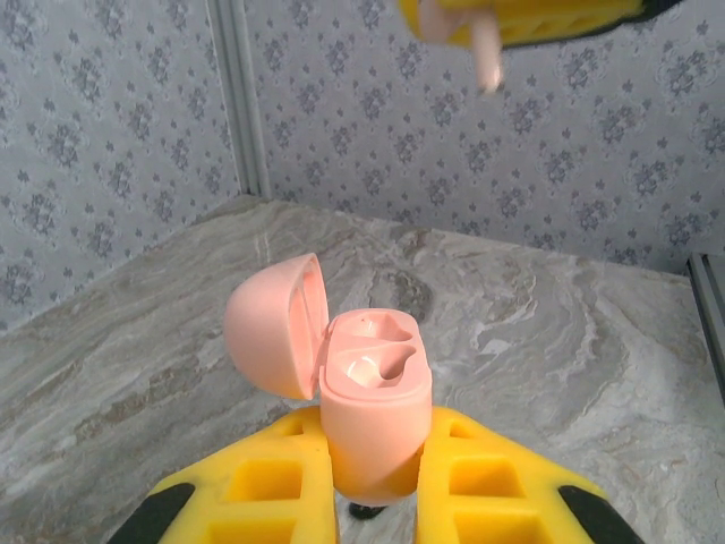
camera range to the spot at pixel (x=249, y=228) - 69.6 cm
the spot at pixel (x=670, y=451) or the pink charging case at (x=375, y=398) farther away - the spot at pixel (x=670, y=451)
closer to viewer the spot at pixel (x=125, y=167) vs the spot at pixel (x=534, y=436) - the spot at pixel (x=534, y=436)
the spot at pixel (x=539, y=314) depth value - 50.5 cm
which farther the spot at pixel (x=687, y=263) or the spot at pixel (x=322, y=424) - the spot at pixel (x=687, y=263)
